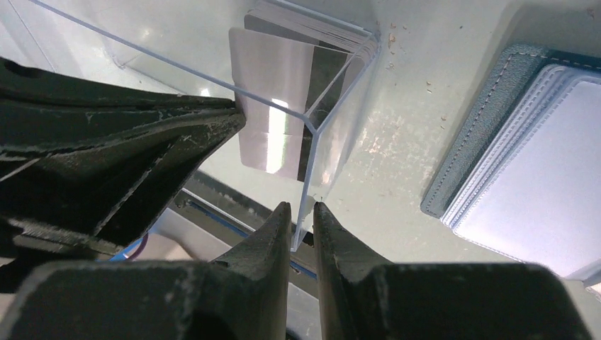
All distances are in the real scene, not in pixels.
dist the spot at x=135, y=252 to the spot at x=418, y=197: 51.0 cm
dist the spot at x=105, y=144 to the spot at x=191, y=161: 4.9 cm
dist the spot at x=159, y=133 to the spot at x=568, y=220: 16.6 cm
